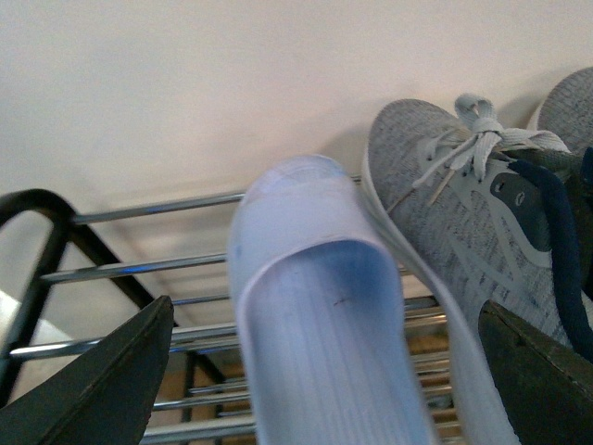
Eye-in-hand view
Which way should the gripper drift, left or right, to steer clear of the grey knit laced sneaker seen at x=463, y=213?

left

In a horizontally flipped copy of this photo, is the grey knit laced sneaker seen at x=463, y=213 to the left or right of the pale blue ribbed rubber slipper seen at x=315, y=316?

left

